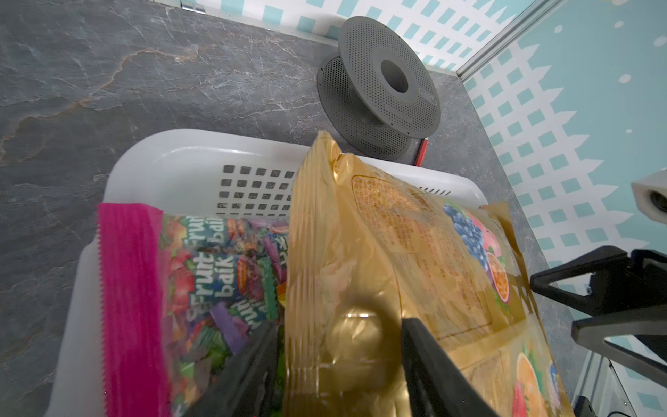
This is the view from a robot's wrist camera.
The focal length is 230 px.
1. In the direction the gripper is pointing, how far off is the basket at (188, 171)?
About 7.3 centimetres, forward only.
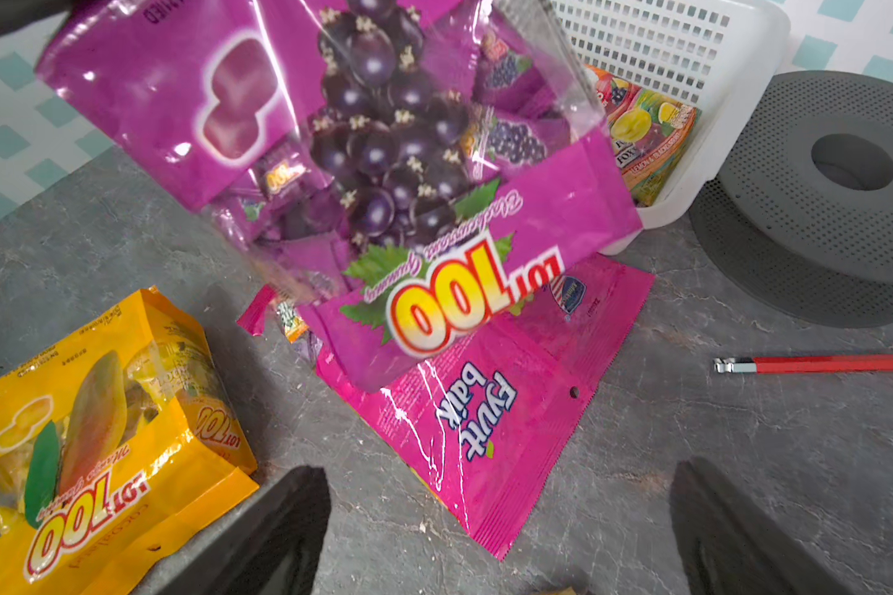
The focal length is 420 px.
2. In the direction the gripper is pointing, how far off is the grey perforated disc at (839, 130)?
About 28.4 centimetres, forward only.
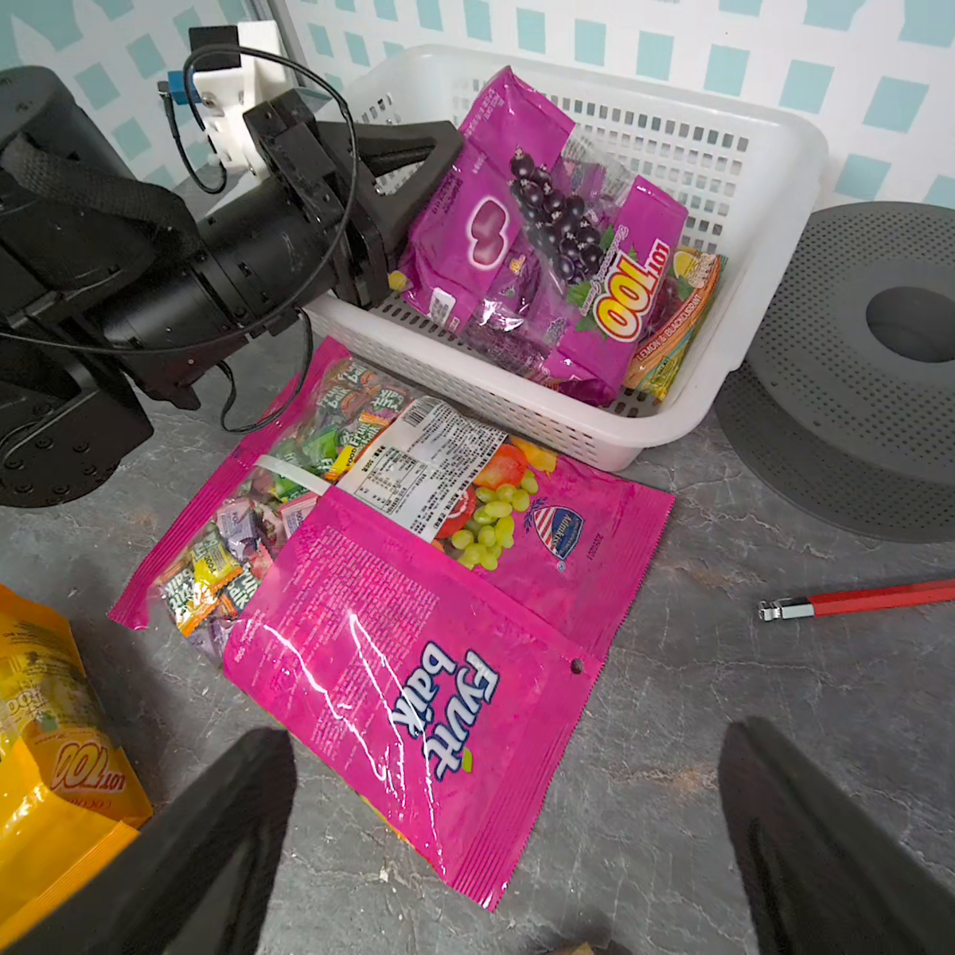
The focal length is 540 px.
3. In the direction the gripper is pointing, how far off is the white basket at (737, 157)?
About 36.7 centimetres, forward only.
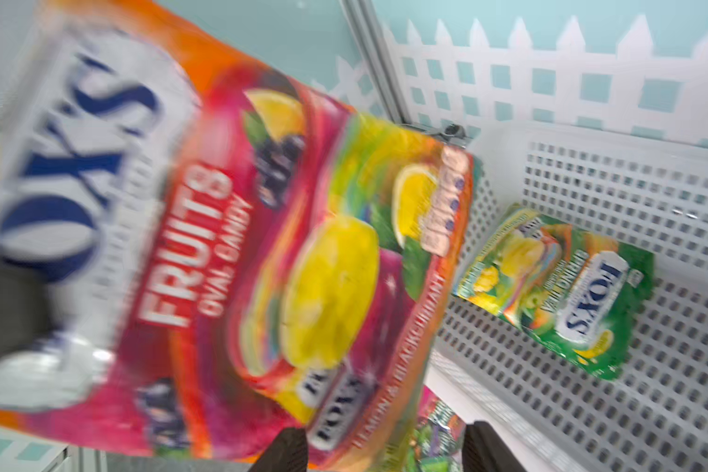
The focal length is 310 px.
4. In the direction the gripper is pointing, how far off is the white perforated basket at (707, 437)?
About 10.3 centimetres, forward only.
